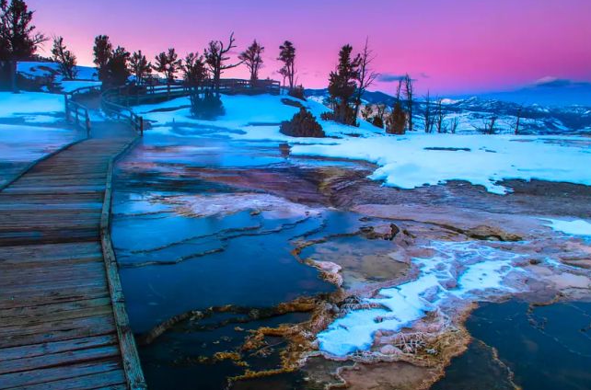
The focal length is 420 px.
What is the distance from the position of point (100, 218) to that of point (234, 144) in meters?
16.8

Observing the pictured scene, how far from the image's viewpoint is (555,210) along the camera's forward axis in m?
9.13

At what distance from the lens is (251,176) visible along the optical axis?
1291 cm

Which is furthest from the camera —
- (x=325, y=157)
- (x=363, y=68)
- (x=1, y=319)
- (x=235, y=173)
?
(x=363, y=68)

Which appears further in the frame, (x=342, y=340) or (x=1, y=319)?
(x=342, y=340)

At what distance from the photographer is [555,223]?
26.4ft

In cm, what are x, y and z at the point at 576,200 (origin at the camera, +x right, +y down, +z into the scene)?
(670, 12, 1015)

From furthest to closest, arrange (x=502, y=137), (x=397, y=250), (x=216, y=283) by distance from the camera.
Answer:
(x=502, y=137), (x=397, y=250), (x=216, y=283)

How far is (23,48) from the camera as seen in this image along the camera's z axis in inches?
1464

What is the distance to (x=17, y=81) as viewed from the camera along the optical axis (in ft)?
136

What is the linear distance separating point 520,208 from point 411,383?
7.27m

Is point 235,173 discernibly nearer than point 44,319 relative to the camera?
No

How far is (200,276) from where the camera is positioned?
529 centimetres

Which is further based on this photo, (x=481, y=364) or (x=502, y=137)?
(x=502, y=137)

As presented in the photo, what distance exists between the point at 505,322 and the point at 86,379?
3842 mm

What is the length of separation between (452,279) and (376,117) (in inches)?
1573

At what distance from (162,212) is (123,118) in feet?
71.8

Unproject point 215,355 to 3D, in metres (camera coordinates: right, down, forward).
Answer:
(-0.68, 1.38, 3.65)

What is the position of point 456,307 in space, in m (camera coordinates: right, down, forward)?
(1.76, 1.23, 4.67)

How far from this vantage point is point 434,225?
7853mm

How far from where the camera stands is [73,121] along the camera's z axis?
27693 mm

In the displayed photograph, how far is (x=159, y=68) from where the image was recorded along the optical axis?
46.8 metres

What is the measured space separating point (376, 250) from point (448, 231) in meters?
1.86
